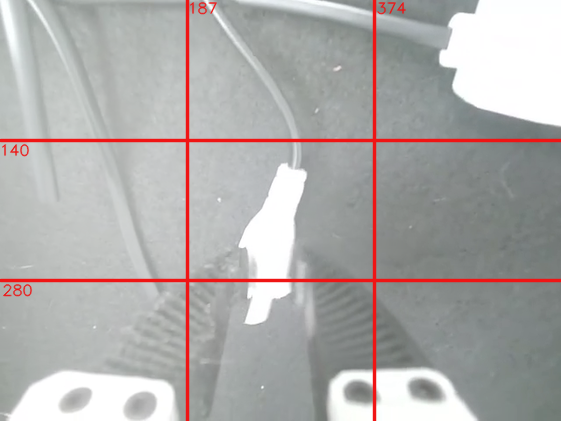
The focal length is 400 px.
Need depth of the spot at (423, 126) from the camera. 117 millimetres
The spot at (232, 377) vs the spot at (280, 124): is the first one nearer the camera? no
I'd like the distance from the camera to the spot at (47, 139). 112 millimetres
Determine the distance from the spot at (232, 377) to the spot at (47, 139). 113 millimetres
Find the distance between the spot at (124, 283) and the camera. 145 millimetres
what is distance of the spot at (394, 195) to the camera 127 millimetres
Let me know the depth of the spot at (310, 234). 134 millimetres
